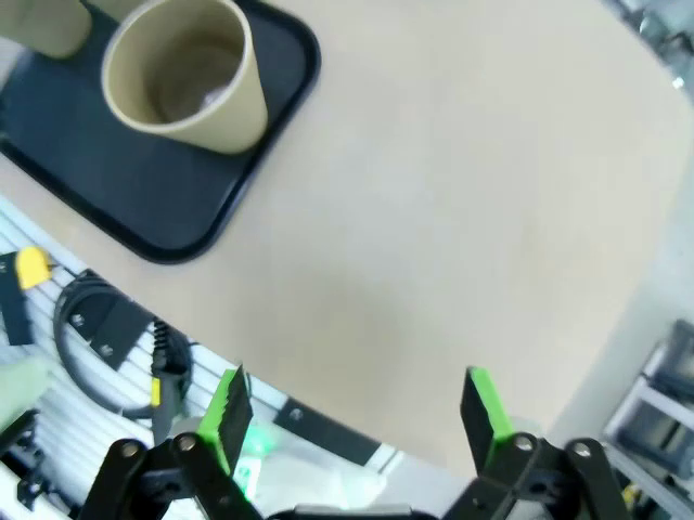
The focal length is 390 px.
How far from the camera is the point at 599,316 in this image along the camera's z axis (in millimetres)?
390

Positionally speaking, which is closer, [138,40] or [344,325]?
[138,40]

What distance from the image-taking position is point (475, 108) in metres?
0.35

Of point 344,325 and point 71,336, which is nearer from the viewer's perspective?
point 344,325

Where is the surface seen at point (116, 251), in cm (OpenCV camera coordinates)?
(-22.3, -1.8, 33.5)

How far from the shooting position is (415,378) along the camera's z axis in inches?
14.90

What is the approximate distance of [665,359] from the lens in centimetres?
133.6

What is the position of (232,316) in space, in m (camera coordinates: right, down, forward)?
(-0.107, 0.043, 0.354)

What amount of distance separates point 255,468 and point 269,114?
0.45m

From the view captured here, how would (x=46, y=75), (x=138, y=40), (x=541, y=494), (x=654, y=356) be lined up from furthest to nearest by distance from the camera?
(x=654, y=356) → (x=46, y=75) → (x=138, y=40) → (x=541, y=494)

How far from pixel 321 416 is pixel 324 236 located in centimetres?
28.0

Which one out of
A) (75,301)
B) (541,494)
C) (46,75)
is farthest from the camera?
(75,301)

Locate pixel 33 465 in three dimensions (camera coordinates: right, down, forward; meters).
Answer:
(-0.543, 0.337, 0.455)

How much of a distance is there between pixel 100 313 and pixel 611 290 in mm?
659

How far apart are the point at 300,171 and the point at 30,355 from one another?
1.774 feet

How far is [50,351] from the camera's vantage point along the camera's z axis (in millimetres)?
487

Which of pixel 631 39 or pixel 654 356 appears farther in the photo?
pixel 654 356

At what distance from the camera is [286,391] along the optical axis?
36.9 cm

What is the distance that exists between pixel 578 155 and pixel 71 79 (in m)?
0.55

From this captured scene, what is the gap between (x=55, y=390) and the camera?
19.50 inches

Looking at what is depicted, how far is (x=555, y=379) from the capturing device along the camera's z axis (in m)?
0.40

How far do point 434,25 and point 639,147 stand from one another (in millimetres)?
285

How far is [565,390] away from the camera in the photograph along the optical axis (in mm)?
401
